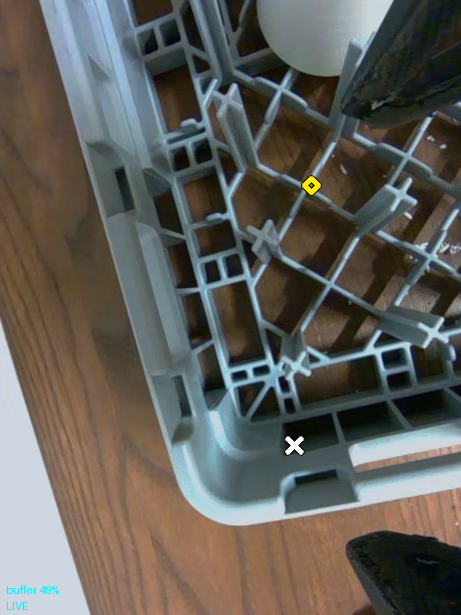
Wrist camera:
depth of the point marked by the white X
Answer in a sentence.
Seen from the camera, the point marked by the white X lies at a depth of 20.9 cm.
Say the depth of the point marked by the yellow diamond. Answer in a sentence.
In camera coordinates, the point marked by the yellow diamond has a depth of 22.8 cm.
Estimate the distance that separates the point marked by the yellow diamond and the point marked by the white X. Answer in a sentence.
Taking depth into account, the point marked by the yellow diamond and the point marked by the white X are 13.8 cm apart.
